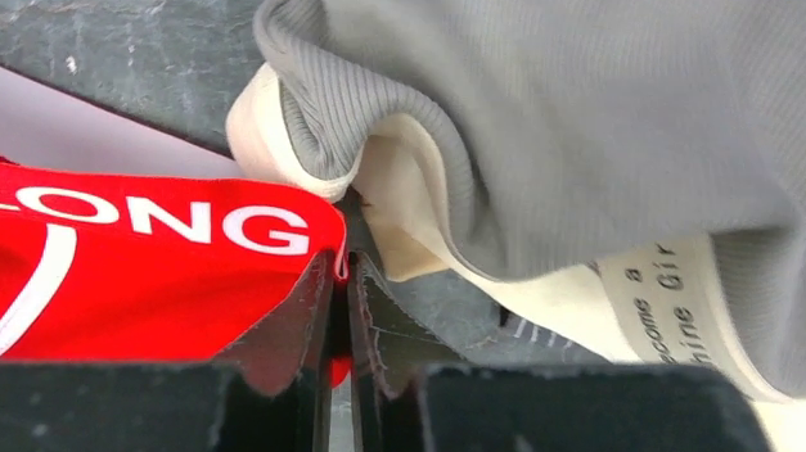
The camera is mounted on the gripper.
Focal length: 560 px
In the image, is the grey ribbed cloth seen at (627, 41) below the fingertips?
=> Nope.
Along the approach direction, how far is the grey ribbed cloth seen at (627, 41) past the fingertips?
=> 0.027 m.
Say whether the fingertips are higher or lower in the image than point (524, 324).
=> Higher.
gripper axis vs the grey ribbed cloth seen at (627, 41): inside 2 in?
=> Nope.
